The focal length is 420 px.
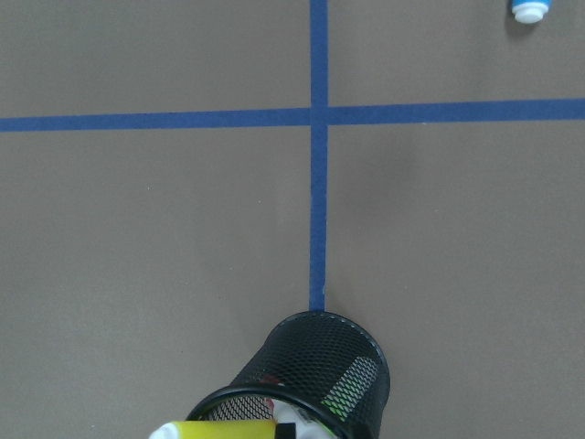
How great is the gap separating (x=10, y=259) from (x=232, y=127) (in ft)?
0.717

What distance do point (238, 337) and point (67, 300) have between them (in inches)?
5.60

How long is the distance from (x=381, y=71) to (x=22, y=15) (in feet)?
0.838

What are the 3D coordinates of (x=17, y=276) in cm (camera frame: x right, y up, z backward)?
(-21.7, -4.4, -33.4)

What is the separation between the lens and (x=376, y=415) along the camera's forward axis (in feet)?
0.677

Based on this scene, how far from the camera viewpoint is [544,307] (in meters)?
0.222

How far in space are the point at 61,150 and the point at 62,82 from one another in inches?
1.84

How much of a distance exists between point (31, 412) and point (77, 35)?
30.3cm

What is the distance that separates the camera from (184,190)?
277 millimetres

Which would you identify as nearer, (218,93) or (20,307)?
(218,93)

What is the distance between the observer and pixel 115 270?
30.4cm

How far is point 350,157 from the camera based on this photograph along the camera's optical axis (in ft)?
0.790

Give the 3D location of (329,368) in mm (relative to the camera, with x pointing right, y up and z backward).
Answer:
(18, -70, -203)

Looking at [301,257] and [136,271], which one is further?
[136,271]

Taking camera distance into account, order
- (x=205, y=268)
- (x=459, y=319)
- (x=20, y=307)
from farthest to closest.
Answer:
(x=20, y=307)
(x=205, y=268)
(x=459, y=319)

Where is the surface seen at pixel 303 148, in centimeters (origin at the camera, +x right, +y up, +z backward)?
(0.7, 4.3, -24.8)

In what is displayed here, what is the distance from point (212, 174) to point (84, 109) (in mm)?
106

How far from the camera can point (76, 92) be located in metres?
0.292

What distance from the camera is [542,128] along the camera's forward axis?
0.688 feet

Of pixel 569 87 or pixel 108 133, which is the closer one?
pixel 569 87

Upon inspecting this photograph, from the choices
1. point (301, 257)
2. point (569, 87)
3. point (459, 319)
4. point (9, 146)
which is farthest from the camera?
point (9, 146)

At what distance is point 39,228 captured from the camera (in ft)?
1.049

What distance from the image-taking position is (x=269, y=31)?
0.244 meters
